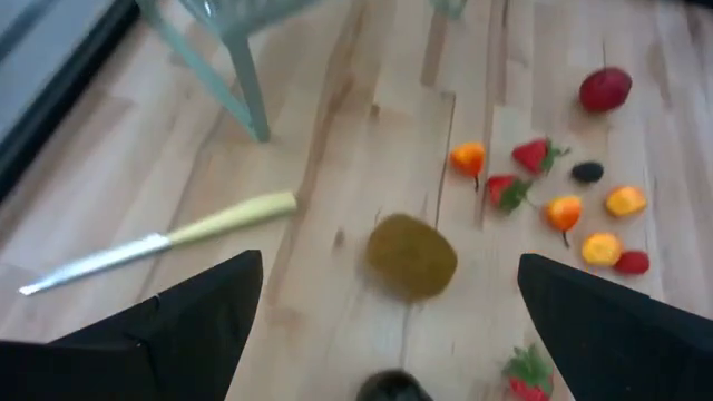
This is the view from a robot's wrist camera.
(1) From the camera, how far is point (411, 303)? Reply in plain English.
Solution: 30.2 centimeters.
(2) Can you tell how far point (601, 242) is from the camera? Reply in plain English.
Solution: Around 31.9 centimeters.
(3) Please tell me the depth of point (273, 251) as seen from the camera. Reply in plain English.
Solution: Roughly 30.6 centimeters.
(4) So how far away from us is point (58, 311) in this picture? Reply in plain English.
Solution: Close to 26.9 centimeters.
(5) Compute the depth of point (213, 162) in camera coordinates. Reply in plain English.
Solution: Close to 33.4 centimeters.
